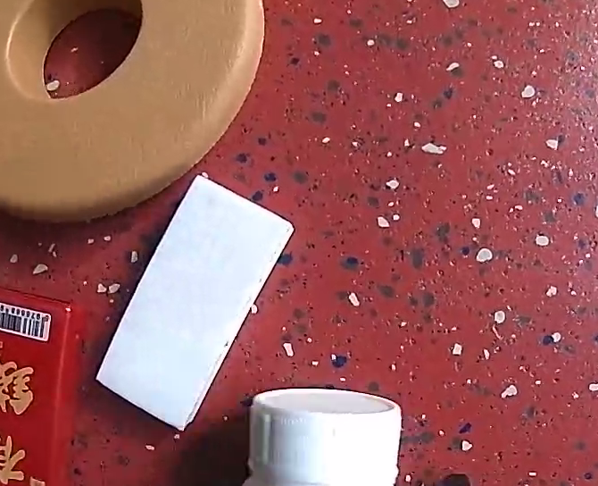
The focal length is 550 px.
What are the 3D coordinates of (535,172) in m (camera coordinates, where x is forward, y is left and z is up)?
(0.120, -0.054, 0.018)

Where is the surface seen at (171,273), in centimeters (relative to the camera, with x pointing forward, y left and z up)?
(11.5, 2.7, -0.6)

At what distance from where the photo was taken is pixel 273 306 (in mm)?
121

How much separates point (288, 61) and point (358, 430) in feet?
0.277

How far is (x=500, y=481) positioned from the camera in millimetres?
113

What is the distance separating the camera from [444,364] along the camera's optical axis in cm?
11.7

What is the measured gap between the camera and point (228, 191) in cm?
11.5

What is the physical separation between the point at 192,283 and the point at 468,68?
0.264ft

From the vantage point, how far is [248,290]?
0.114m

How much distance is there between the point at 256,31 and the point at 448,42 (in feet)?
0.149

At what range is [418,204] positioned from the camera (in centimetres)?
12.1

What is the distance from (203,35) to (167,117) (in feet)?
0.064

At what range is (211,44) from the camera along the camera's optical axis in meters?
0.111

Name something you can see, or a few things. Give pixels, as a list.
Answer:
- tan ring (95,58)

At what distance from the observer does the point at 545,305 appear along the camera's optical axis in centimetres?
11.7
